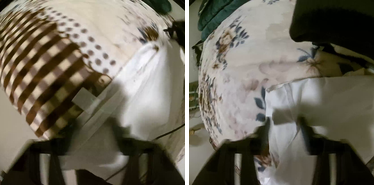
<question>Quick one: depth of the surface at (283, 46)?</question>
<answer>about 13.8 cm</answer>
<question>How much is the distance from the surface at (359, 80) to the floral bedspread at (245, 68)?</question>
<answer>about 22.1 cm</answer>
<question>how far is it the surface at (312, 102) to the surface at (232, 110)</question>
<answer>about 21.4 cm</answer>
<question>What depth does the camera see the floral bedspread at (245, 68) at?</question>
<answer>about 18.2 cm</answer>
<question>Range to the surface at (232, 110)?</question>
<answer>about 22.1 cm</answer>
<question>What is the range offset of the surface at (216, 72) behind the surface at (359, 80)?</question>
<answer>about 17.2 cm</answer>
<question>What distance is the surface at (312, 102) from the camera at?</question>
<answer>about 12.3 cm</answer>
